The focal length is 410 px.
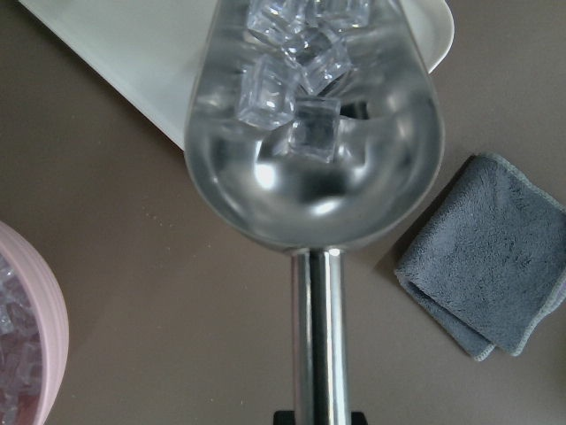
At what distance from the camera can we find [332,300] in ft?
0.379

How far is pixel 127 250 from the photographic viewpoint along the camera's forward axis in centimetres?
31.7

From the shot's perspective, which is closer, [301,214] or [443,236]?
[301,214]

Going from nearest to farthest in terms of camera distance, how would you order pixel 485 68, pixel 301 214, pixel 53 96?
pixel 301 214
pixel 53 96
pixel 485 68

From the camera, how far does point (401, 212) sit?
148mm

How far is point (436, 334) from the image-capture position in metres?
0.332

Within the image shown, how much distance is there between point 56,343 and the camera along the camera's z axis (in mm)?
233

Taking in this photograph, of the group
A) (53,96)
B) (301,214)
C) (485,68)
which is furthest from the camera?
(485,68)

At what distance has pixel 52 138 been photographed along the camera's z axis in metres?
0.313

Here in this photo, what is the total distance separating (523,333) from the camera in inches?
12.90

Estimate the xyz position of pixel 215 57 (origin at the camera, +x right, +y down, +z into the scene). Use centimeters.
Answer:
(-2.7, -6.0, 16.0)

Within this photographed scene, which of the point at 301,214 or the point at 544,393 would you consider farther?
the point at 544,393

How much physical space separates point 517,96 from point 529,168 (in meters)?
0.060

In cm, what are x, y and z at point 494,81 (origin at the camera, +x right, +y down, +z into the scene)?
(17.2, -10.6, 33.3)

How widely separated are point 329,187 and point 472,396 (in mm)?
286

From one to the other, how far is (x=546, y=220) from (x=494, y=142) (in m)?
0.075

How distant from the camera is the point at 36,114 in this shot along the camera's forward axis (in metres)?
0.312

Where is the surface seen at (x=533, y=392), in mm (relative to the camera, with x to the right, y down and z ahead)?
(207, 151, 338)

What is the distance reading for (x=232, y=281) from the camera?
0.322 m

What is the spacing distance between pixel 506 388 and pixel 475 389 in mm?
27

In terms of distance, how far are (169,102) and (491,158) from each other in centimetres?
25.7

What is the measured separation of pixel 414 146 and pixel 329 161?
0.133 feet

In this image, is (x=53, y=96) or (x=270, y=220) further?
(x=53, y=96)
